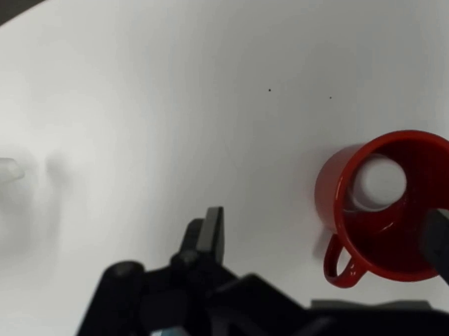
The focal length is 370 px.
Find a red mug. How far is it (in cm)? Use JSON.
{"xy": [378, 235], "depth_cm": 28.4}
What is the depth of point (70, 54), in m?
0.288
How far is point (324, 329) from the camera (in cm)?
7.9
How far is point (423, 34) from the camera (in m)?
0.291
